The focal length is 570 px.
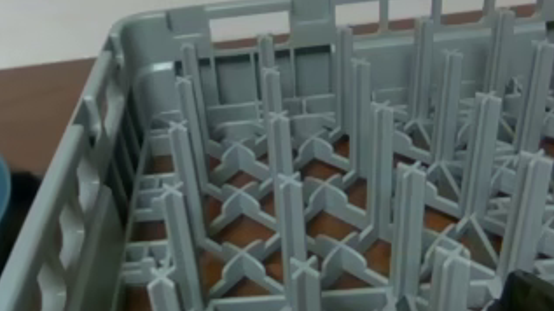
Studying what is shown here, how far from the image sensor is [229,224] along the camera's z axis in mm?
362

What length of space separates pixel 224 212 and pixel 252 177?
0.050m

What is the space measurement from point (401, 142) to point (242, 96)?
12.5 centimetres

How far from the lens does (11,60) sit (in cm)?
58.2

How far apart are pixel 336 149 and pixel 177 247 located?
0.187 meters

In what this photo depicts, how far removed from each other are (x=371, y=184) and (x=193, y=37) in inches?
7.28

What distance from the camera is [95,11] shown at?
56.3cm

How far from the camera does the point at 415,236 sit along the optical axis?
0.281 metres

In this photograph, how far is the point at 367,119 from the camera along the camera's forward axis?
1.267 ft

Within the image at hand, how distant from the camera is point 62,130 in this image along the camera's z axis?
477 millimetres

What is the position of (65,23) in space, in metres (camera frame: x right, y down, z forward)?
(-0.222, -0.139, 0.567)

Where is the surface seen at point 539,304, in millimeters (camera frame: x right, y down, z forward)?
(39, 23, 93)

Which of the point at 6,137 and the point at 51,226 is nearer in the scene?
the point at 51,226

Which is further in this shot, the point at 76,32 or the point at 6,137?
the point at 76,32

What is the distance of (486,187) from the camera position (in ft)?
1.113

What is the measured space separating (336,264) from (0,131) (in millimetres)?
334

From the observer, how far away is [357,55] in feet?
1.418

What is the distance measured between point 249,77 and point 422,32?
0.131 m

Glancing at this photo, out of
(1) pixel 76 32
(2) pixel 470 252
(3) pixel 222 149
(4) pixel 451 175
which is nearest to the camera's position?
(2) pixel 470 252

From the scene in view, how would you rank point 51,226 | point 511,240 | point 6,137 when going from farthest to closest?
point 6,137, point 511,240, point 51,226

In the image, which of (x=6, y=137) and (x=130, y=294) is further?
(x=6, y=137)

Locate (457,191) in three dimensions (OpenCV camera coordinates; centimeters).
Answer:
(10.9, 2.1, 36.6)

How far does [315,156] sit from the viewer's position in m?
0.411
